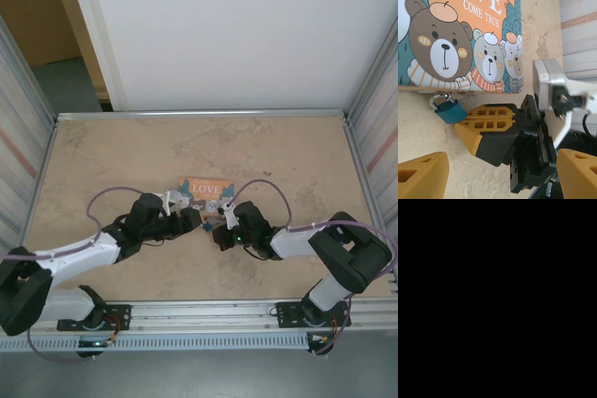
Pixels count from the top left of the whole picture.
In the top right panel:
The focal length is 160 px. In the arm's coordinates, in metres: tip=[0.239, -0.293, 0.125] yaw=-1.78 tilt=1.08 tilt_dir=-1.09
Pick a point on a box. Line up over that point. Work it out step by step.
Box: at (452, 41)
Going straight down, the gripper lands at: (409, 143)
Gap right in the picture ≈ -0.012 m (measured in the arm's xy plane; from this camera angle, the point appears right of the landing spot)
Gap up in the picture ≈ 0.078 m
Picture right, in the arm's axes = (cos(yaw), sin(yaw)) = (cos(-1.78), sin(-1.78)) = (-0.208, -0.978)
Picture up, in the arm's axes = (-sin(yaw), cos(yaw)) = (0.978, -0.208)
Move = gap right · picture right + gap up · picture up = -0.012 · (-0.208, -0.978) + 0.078 · (0.978, -0.208) = (0.079, -0.004) m
Target = tip + move = (0.239, -0.293) + (0.079, -0.004) = (0.318, -0.297) m
Length of the move = √(0.079² + (-0.004)²) = 0.079 m
Lined up before moving (within 0.02 m)? 0.079 ≥ 0.02, so no
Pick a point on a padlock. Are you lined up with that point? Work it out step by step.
Padlock: at (450, 111)
Going straight down, the gripper lands at: (409, 143)
Gap right in the picture ≈ 0.020 m
Gap up in the picture ≈ 0.031 m
Picture right, in the arm's axes = (cos(yaw), sin(yaw)) = (cos(-1.78), sin(-1.78)) = (-0.208, -0.978)
Picture up, in the arm's axes = (-sin(yaw), cos(yaw)) = (0.978, -0.208)
Move = gap right · picture right + gap up · picture up = 0.020 · (-0.208, -0.978) + 0.031 · (0.978, -0.208) = (0.026, -0.026) m
Target = tip + move = (0.239, -0.293) + (0.026, -0.026) = (0.265, -0.319) m
Length of the move = √(0.026² + (-0.026)²) = 0.037 m
Lined up (within 0.02 m)? 0.037 ≥ 0.02, so no
